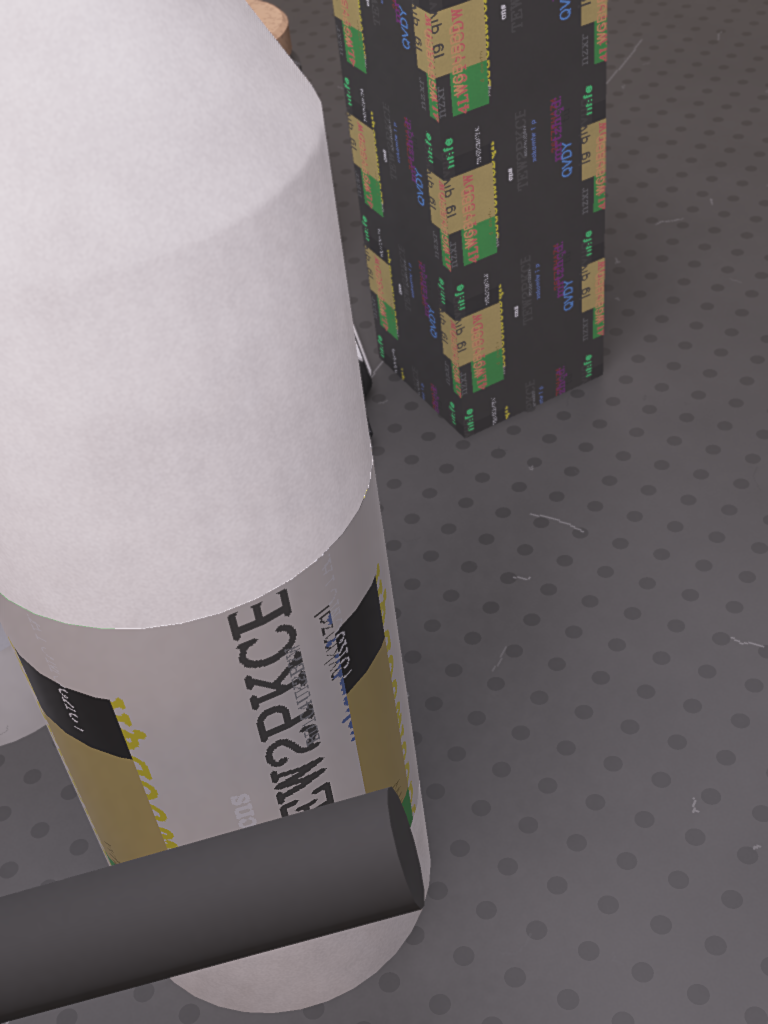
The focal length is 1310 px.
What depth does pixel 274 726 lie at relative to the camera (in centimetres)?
27.8

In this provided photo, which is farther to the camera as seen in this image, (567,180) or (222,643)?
(567,180)

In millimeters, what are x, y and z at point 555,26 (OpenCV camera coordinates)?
(57, -161, 434)

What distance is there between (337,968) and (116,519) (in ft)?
0.560

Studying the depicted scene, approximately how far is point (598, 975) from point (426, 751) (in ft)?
0.294

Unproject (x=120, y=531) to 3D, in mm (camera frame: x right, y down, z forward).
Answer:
(-47, 3, 233)

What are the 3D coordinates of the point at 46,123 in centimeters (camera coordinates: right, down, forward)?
(-5.0, -5.7, 19.2)

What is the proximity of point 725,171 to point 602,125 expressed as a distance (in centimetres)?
21.2

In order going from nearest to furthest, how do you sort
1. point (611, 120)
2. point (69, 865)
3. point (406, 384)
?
point (69, 865), point (406, 384), point (611, 120)

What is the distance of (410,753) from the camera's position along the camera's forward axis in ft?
1.109

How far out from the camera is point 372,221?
0.514m

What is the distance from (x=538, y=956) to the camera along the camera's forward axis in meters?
0.359

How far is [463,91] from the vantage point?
42.9cm

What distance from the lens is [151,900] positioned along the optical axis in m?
0.227

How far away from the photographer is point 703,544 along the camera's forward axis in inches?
18.38

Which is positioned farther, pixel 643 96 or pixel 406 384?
pixel 643 96

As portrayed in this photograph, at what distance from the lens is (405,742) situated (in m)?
0.330

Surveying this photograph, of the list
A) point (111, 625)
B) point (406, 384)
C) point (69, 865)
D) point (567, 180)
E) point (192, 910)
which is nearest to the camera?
point (192, 910)

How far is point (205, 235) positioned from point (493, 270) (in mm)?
289

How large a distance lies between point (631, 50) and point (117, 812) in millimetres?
613

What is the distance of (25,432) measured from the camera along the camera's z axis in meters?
0.219

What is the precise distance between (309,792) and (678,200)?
0.436 m
